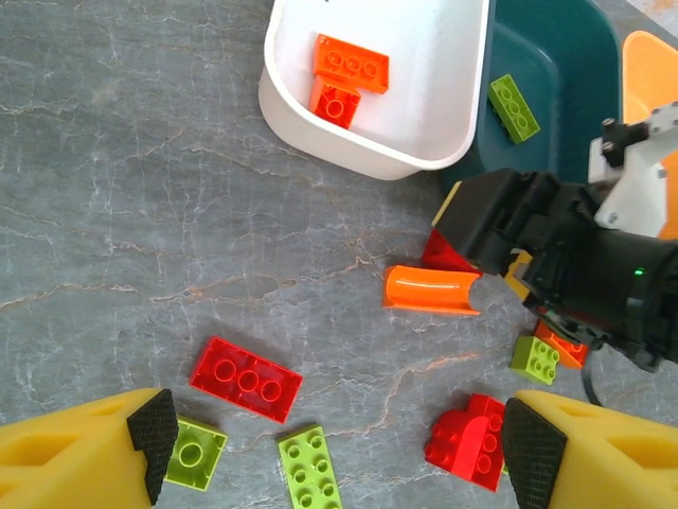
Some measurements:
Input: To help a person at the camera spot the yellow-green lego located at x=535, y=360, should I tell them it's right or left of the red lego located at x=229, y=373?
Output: right
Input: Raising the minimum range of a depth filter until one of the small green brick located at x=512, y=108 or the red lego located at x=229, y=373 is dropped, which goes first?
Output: the red lego
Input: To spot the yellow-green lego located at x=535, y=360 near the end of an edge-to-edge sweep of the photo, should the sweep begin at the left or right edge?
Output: left
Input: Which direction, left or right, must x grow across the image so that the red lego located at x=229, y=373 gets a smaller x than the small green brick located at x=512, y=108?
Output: right
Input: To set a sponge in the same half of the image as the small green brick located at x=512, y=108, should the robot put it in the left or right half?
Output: right
